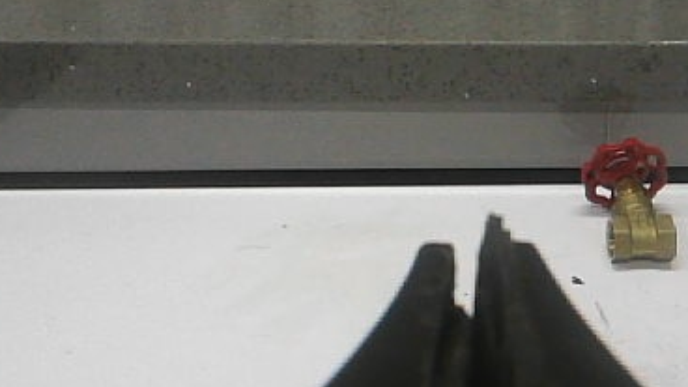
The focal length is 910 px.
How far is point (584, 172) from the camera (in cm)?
53.2
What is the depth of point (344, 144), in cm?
57.6
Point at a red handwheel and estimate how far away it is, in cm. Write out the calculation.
Pixel: (623, 159)
Edge pixels: (582, 181), (664, 160)
Apparent size = sqrt((664 - 582)^2 + (181 - 160)^2) = 85 px
Physical size: about 4.9 cm
Depth = focal length * physical size / apparent size = 910 * 4.9 / 85 = 52.5 cm
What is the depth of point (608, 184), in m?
0.536
